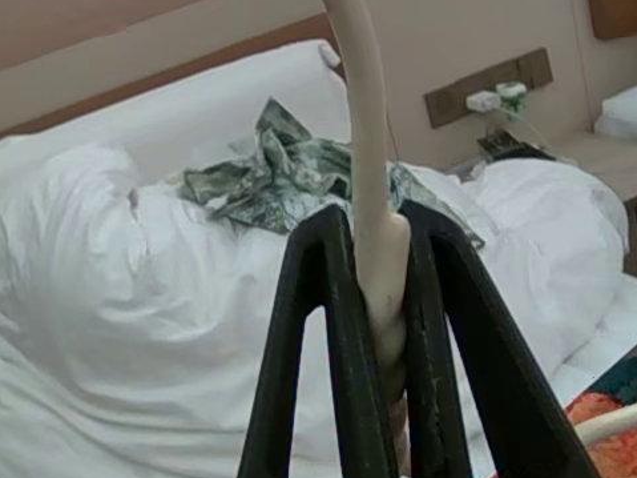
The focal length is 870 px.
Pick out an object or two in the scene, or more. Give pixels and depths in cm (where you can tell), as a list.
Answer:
- cream hanger (363,75)
- bunched white duvet (111,354): 104.7 cm
- green-and-white leaf-print garment (271,173): 114.9 cm
- nightstand (616,168)

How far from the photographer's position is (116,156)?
1227 millimetres

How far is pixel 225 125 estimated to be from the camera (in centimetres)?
156.2

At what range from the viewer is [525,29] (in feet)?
6.87

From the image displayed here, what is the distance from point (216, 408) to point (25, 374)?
285 millimetres

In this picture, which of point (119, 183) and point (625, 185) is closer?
point (119, 183)

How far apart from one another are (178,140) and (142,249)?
1.610ft

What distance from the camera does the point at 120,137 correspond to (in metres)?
1.48

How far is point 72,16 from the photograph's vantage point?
165.2cm

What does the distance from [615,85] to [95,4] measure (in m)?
1.30

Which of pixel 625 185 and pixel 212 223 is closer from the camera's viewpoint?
pixel 212 223

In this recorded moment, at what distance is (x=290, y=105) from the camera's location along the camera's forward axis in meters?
1.67

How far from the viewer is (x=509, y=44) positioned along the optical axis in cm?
208.4

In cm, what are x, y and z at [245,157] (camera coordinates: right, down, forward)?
(-10.1, -10.8, 118.4)

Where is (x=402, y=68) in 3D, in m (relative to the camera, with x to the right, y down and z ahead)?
(0.188, -0.383, 1.991)

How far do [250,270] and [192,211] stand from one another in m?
0.13

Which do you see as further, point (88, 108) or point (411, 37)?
point (411, 37)

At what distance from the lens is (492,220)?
1244 millimetres
